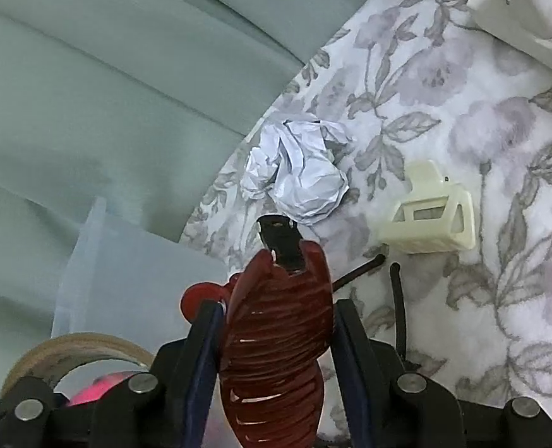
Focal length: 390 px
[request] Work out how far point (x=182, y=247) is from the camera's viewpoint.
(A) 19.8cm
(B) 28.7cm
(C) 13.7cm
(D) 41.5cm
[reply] D
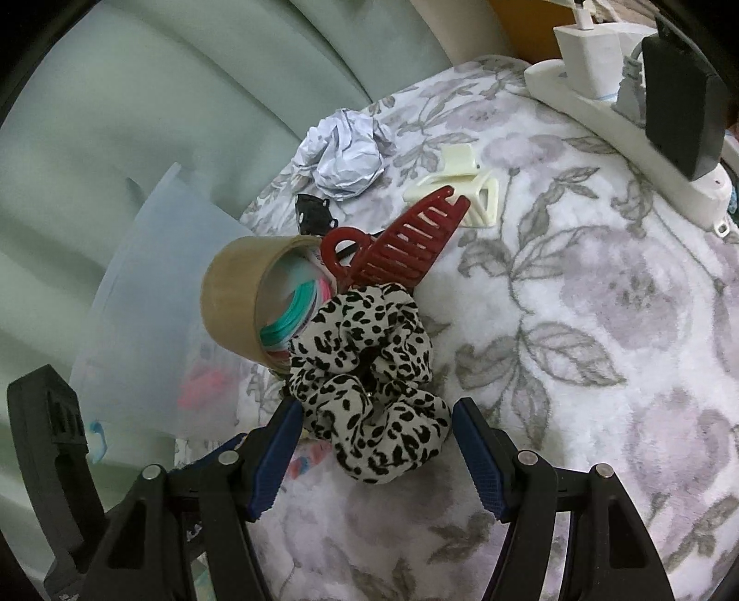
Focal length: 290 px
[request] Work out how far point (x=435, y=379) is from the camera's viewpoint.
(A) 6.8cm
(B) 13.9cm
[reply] B
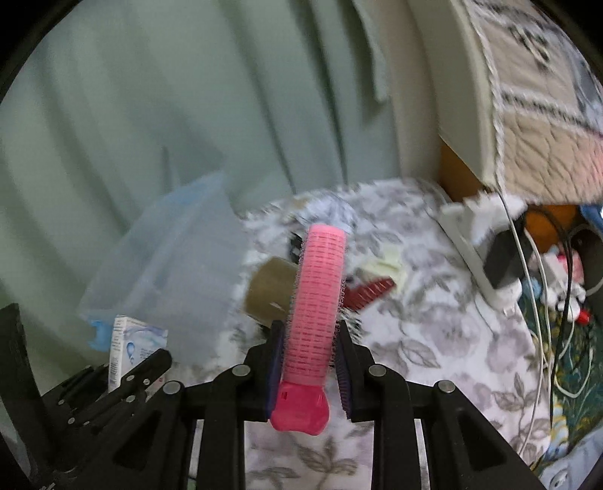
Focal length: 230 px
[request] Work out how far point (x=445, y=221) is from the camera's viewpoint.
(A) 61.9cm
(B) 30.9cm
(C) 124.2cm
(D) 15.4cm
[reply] B
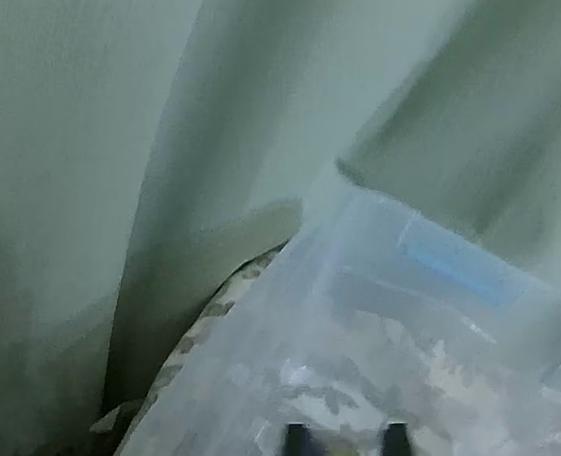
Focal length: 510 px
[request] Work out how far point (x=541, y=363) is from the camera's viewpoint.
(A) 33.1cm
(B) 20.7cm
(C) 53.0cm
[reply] A
